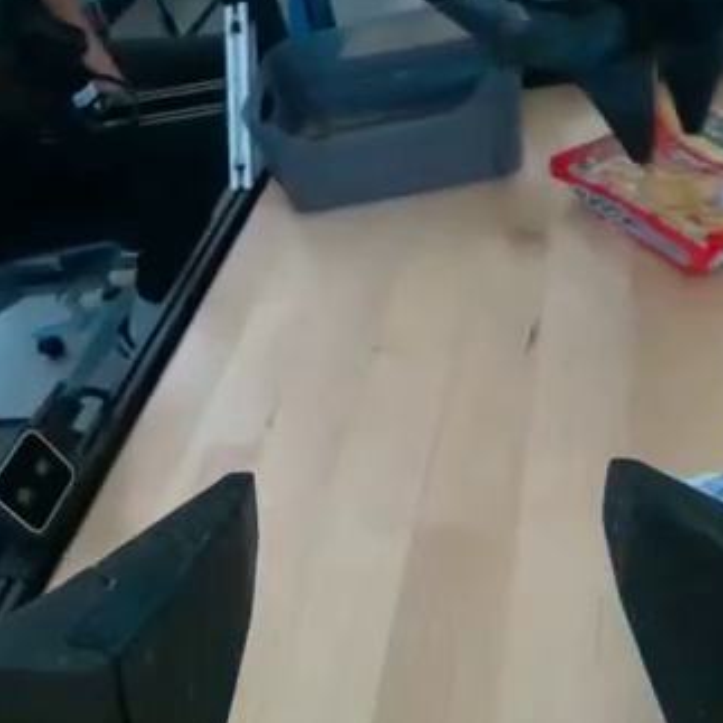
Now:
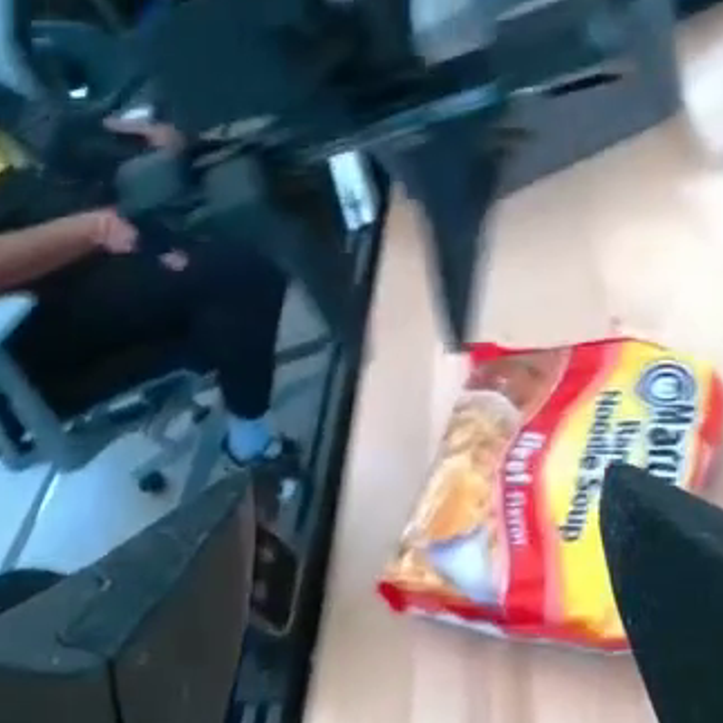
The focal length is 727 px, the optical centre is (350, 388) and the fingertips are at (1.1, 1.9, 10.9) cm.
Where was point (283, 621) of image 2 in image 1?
[42, 521]
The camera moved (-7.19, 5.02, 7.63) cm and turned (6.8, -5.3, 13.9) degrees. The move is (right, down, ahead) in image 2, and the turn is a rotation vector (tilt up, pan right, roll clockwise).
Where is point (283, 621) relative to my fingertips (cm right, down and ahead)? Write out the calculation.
Same point in image 1: (42, 521)
Lens distortion: small
With the camera's turn undone = (42, 521) rotated by (-6.8, 5.3, -13.9) degrees = (160, 669)
Parallax in x = 160 - 283 = -123 px
Pixels from centre = 160 - 350 = -190 px
Depth = (focal length * move right - pixels from centre * move ahead) / parallax = (727 * (-7.19) - (-190) * 7.63) / (-123) = (-5227.13 - (-1449.7)) / (-123) = -3777.43 / (-123) = 30.7 cm
Right of the camera = (x - centre x) * depth / focal length = (283 - 350) * 30.7 / 727 = -2.8 cm
Down from the camera = (y - centre y) * depth / focal length = (621 - 388) * 30.7 / 727 = 9.8 cm
Offset = (right, down, depth) - fingertips = (-2.8, 9.8, 30.7) - (1.1, 1.9, 10.9) = (-3.9, 7.9, 19.8) cm
Between the fingers? no
